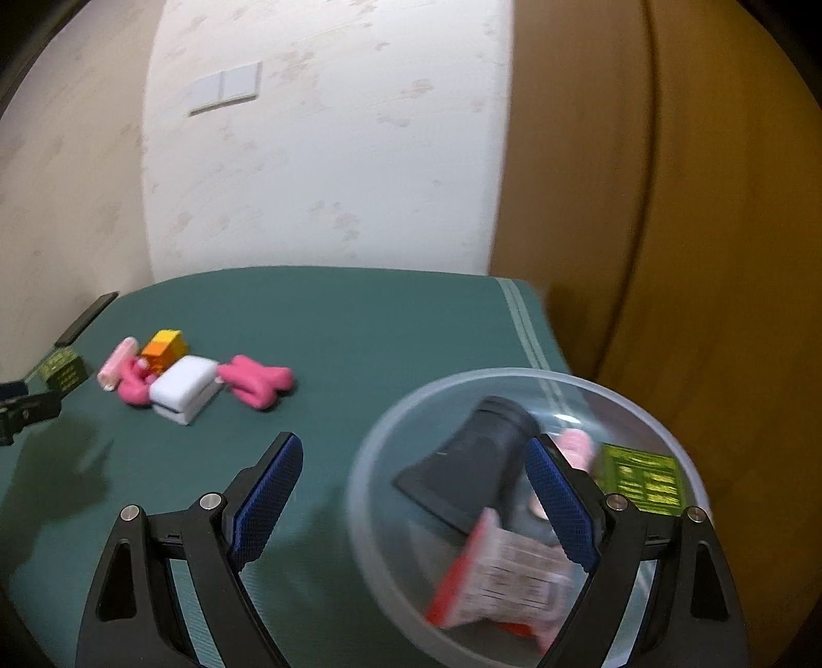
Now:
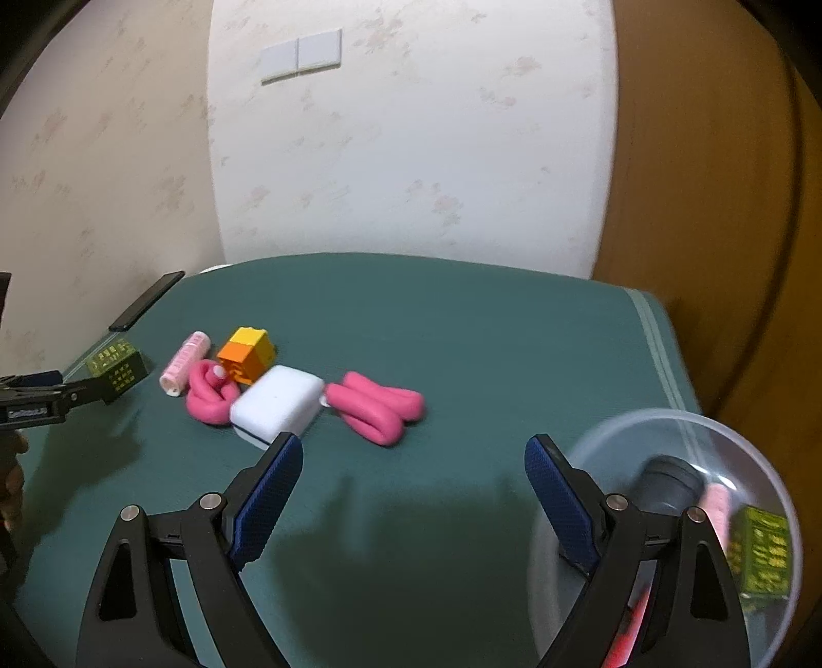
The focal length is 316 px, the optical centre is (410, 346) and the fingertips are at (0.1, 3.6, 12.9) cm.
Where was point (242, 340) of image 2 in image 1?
[161, 339]
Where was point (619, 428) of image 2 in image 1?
[462, 382]
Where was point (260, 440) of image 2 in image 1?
[172, 411]
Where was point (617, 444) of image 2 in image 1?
[458, 393]
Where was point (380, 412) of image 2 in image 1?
[257, 383]
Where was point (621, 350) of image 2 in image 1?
[484, 328]
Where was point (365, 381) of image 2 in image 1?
[248, 361]
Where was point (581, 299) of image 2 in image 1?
[457, 290]
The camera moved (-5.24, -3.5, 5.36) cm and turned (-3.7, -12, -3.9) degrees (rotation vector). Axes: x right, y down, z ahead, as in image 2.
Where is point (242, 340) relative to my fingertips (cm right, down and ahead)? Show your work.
Same point in image 1: (161, 339)
Lens distortion: too large to triangulate
Depth ~ 24.2 cm
Right of the camera ~ -14.3 cm
Down from the camera ~ -0.5 cm
From the fingertips = (right, down, depth) - fingertips = (-14.3, -0.5, 24.2) - (0.1, 3.6, 12.9) = (-14.4, -4.1, 11.3) cm
Between the fingers? no
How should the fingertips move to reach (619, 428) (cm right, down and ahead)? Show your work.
Same point in image 1: (462, 382)
Lens distortion: too large to triangulate
Depth ~ 16.1 cm
Right of the camera ~ 13.0 cm
Down from the camera ~ 5.1 cm
From the fingertips = (right, down, depth) - fingertips = (13.0, 5.1, 16.1) - (0.1, 3.6, 12.9) = (12.9, 1.5, 3.2) cm
Between the fingers? no
